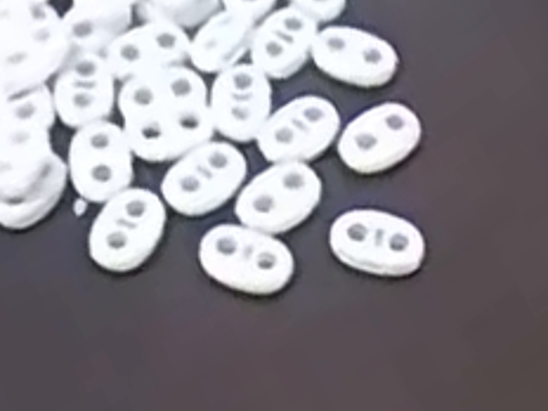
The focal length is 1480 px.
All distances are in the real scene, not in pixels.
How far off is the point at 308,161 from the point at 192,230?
35 mm

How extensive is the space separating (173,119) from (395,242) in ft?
0.217

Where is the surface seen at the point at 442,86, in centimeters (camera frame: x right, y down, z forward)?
(4.5, -3.2, 39.4)

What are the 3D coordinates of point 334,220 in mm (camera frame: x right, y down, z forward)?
(15, 4, 362)

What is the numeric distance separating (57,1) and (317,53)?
0.070 metres

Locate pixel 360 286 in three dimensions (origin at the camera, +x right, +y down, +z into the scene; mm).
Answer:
(21, 20, 358)

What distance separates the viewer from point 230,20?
395mm

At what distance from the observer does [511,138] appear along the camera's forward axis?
0.390 m

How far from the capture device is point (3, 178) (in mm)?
360

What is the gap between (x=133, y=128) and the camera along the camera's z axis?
14.81 inches

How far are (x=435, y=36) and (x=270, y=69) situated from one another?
48 millimetres

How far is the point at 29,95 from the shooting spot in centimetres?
37.9

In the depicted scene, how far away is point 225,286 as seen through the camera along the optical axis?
353 millimetres

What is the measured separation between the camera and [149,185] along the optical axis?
0.371 metres

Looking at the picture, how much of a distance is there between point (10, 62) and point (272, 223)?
0.080m

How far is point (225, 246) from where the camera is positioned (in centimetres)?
35.6

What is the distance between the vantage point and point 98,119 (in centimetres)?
37.7
